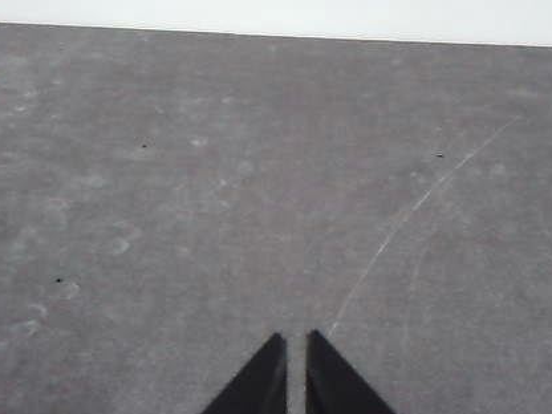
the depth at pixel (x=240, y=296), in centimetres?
The camera is 31.7 cm from pixel (x=240, y=296).
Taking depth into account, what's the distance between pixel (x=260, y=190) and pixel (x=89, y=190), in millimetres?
Straight line: 113 mm.
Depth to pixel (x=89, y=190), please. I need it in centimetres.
I'd estimate 39.9 cm.
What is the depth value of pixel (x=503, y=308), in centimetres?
Somewhere near 31.8 cm.
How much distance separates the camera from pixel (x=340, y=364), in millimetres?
105 mm or so.
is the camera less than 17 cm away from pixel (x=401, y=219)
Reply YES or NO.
NO.
